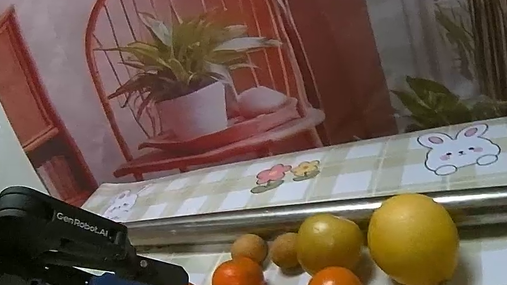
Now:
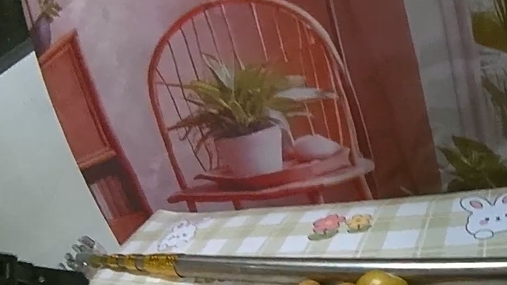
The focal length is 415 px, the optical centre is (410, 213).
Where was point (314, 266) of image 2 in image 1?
[254, 217]
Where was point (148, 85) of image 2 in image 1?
[86, 53]
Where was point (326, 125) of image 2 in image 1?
[271, 76]
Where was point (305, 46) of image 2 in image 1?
out of view
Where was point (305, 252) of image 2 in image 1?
[247, 205]
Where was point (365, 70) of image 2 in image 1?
[309, 11]
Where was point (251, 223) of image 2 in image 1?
[192, 184]
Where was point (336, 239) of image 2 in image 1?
[281, 189]
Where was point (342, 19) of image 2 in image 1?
out of view
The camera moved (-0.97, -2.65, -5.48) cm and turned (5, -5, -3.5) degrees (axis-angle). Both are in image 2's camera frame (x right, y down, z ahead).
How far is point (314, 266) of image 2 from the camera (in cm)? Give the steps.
Same point in image 1: (254, 217)
Lens distortion: too large to triangulate
Depth ≈ 40.8 cm
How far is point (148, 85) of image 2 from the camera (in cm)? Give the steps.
Same point in image 1: (86, 53)
Lens distortion: too large to triangulate
Depth ≈ 69.0 cm
